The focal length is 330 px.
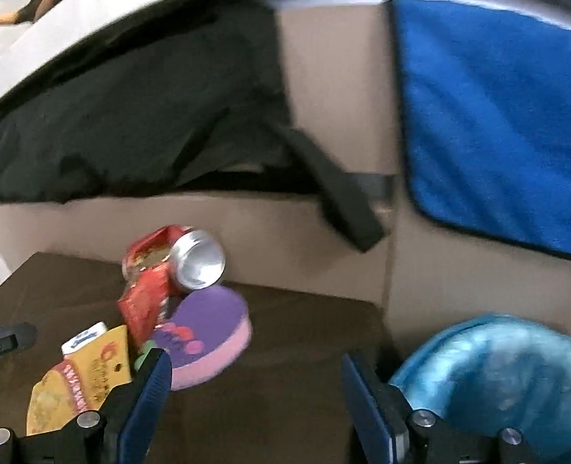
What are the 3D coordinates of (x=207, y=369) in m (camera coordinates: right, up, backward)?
(-0.060, -0.108, -0.235)

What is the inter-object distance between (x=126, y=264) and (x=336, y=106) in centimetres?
25.6

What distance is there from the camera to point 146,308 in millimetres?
248

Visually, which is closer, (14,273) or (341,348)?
(341,348)

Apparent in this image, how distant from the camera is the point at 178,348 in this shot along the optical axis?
235 millimetres

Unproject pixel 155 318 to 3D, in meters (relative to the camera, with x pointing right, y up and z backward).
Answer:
(-0.115, -0.076, -0.265)

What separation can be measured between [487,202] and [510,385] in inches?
6.36

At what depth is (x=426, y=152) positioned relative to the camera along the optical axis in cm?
20.0

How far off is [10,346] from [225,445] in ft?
0.559

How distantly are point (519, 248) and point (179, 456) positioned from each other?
1.019ft

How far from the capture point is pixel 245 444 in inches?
7.60

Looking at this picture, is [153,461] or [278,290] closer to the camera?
[153,461]

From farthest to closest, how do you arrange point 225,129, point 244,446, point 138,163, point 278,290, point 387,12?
point 278,290 → point 138,163 → point 225,129 → point 244,446 → point 387,12

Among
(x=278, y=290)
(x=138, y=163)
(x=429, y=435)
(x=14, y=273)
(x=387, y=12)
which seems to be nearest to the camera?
(x=429, y=435)

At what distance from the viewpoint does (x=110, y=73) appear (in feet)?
0.821

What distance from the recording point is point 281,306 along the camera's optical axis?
31.2 cm

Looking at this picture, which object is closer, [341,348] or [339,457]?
[339,457]

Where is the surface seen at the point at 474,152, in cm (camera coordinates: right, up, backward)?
(12.5, 5.5, -18.5)

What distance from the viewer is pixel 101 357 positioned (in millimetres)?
225

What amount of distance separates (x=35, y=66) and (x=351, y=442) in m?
0.467

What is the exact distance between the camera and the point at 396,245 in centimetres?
26.1

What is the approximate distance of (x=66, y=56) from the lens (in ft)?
0.810

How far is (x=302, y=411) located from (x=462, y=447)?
173 mm
